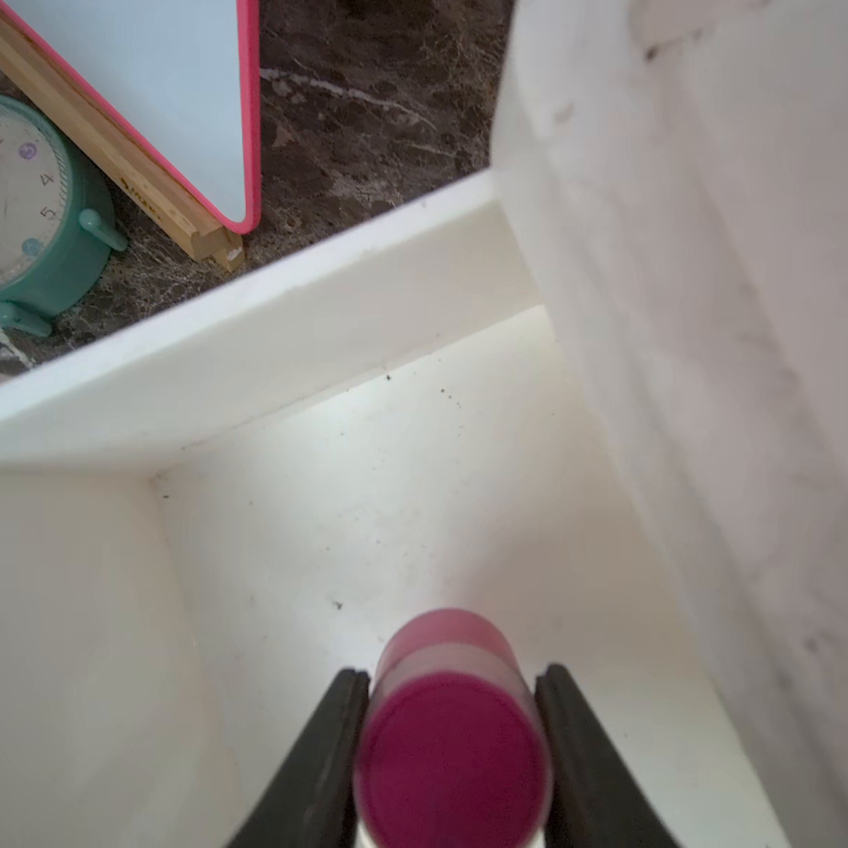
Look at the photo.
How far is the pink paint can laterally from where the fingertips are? Right 0.1 cm
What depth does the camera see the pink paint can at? 7.2 cm
